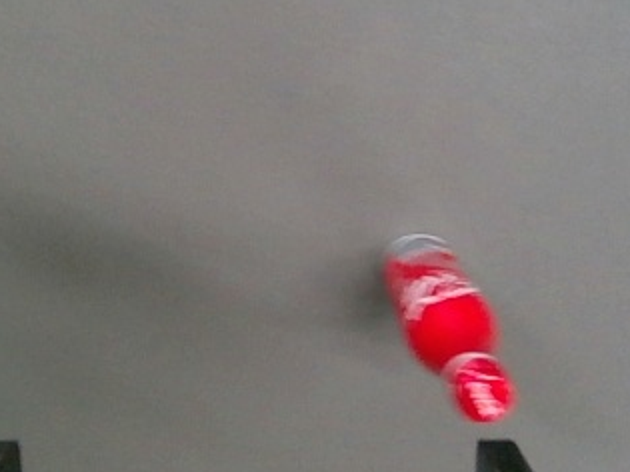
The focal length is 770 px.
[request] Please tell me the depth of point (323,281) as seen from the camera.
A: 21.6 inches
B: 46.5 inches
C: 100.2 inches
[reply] A: 21.6 inches
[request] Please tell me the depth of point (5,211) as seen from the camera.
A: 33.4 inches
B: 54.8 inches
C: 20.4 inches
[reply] C: 20.4 inches
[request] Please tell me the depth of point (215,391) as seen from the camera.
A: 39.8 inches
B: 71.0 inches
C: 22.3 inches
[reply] C: 22.3 inches
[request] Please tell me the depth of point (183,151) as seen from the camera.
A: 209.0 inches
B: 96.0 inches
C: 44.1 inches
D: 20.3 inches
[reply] D: 20.3 inches
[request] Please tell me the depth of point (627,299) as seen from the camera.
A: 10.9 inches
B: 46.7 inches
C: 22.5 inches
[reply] C: 22.5 inches
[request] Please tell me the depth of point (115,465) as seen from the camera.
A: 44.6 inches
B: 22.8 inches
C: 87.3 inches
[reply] B: 22.8 inches
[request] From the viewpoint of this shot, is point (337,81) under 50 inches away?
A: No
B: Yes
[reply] B: Yes
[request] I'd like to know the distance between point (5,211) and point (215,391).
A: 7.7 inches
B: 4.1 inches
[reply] A: 7.7 inches
